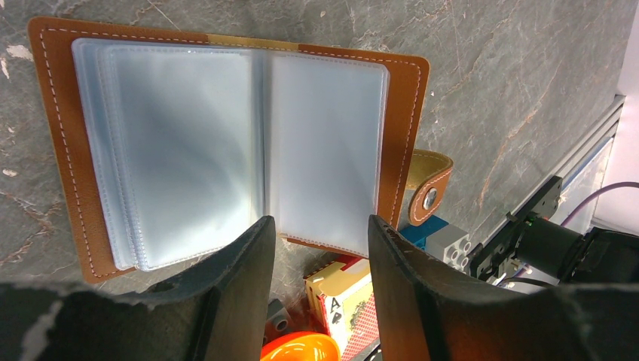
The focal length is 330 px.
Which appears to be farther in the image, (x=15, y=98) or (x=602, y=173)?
(x=602, y=173)

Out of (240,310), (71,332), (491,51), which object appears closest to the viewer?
(71,332)

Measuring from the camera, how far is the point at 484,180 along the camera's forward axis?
1.091 feet

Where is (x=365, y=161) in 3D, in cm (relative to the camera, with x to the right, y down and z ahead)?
(1.8, -0.9, 14.4)

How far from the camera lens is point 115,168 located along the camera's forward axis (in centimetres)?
12.6

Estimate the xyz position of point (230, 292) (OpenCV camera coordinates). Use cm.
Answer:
(-2.2, 2.6, 7.7)

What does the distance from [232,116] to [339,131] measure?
0.047m

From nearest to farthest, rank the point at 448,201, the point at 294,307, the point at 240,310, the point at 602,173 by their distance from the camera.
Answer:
1. the point at 240,310
2. the point at 294,307
3. the point at 448,201
4. the point at 602,173

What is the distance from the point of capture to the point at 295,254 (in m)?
0.213

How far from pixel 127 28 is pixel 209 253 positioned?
10.7 centimetres

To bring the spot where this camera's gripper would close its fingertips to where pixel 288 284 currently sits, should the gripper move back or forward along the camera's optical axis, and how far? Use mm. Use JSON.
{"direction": "forward", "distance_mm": 69}

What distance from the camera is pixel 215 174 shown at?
0.149 metres

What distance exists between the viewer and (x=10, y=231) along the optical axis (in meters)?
0.122

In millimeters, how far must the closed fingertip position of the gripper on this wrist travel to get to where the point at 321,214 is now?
16

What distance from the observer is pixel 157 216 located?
13.8cm

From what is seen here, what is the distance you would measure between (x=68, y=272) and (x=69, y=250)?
1.1 centimetres

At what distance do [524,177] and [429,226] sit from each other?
0.195m

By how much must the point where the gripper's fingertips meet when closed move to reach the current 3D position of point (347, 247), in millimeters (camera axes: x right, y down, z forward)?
(14, 15, 17)

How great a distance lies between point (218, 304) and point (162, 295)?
0.011 metres

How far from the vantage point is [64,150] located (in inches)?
4.68

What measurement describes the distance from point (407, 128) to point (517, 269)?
401 millimetres

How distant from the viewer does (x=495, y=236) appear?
40.4 centimetres

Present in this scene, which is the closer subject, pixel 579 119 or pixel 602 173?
pixel 579 119

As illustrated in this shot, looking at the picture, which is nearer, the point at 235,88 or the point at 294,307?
the point at 235,88

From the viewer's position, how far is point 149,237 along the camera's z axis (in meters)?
0.139

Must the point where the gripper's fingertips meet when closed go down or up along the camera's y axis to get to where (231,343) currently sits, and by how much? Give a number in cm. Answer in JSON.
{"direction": "down", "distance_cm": 2.0}

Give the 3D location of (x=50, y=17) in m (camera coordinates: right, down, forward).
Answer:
(-0.091, -0.055, 0.107)
